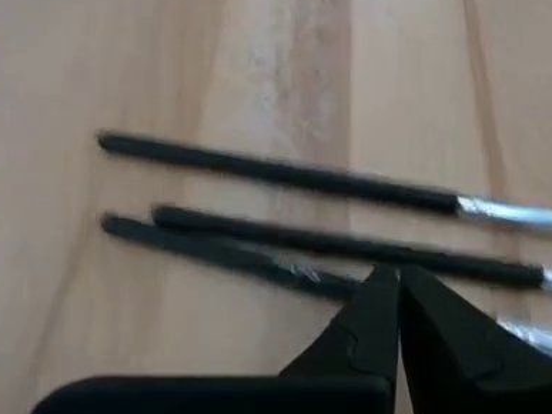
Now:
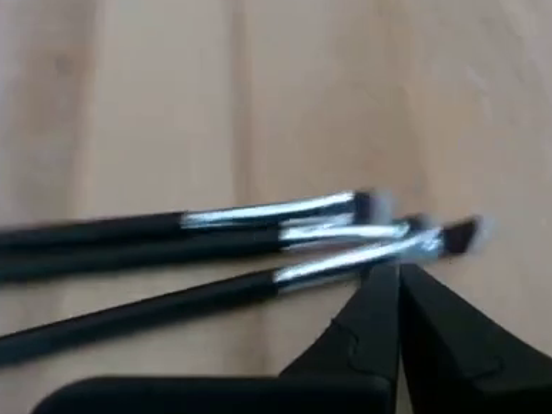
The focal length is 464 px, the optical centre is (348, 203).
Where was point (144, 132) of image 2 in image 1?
[401, 107]
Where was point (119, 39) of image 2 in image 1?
[370, 21]
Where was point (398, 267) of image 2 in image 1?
on the gripper
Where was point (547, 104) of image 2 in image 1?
out of view
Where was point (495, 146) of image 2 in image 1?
out of view
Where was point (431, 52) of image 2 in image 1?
out of view
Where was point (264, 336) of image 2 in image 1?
[523, 305]
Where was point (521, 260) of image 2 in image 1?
out of view
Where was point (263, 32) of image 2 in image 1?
[497, 34]
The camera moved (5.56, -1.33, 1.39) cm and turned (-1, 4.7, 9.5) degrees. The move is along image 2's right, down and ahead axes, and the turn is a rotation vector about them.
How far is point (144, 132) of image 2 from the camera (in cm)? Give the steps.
In image 1: (401, 107)
Lens distortion: small
Without the rotation = (401, 107) rotated by (1, -4.7, -9.5) degrees = (346, 95)
Parallax in x = 346 - 144 = 202 px
Pixels from centre = 346 - 348 = -2 px
Depth = (focal length * move right - pixels from centre * move ahead) / parallax = (464 * 5.56 - (-2) * 1.39) / 202 = (2579.84 - (-2.78)) / 202 = 2582.62 / 202 = 12.8 cm
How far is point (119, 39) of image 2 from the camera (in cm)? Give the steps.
In image 1: (370, 21)
Lens distortion: small
Without the rotation = (370, 21) rotated by (1, -4.7, -9.5) degrees = (301, 13)
Parallax in x = 301 - 119 = 182 px
Pixels from centre = 301 - 348 = -47 px
Depth = (focal length * move right - pixels from centre * move ahead) / parallax = (464 * 5.56 - (-47) * 1.39) / 182 = (2579.84 - (-65.33)) / 182 = 2645.17 / 182 = 14.5 cm
